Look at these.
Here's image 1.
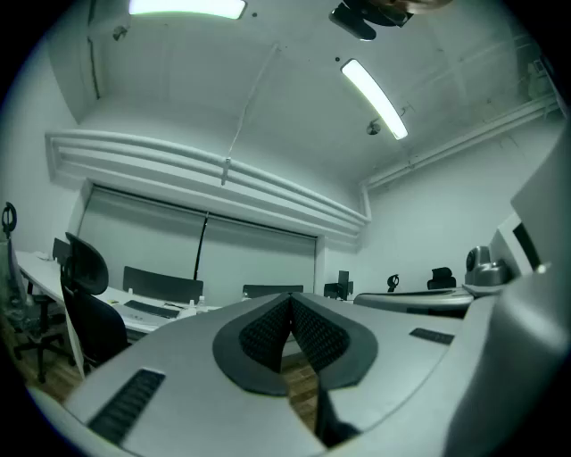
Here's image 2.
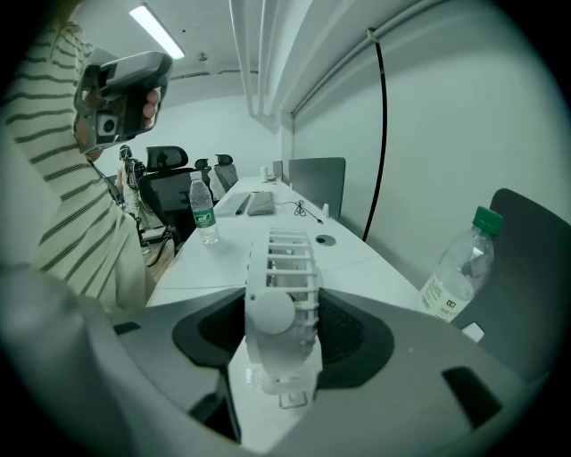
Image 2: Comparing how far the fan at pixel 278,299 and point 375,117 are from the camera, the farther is point 375,117.
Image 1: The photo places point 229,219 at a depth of 1.64 meters.
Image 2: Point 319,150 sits 1.15 meters from the camera.
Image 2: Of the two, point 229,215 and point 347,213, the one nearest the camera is point 229,215.
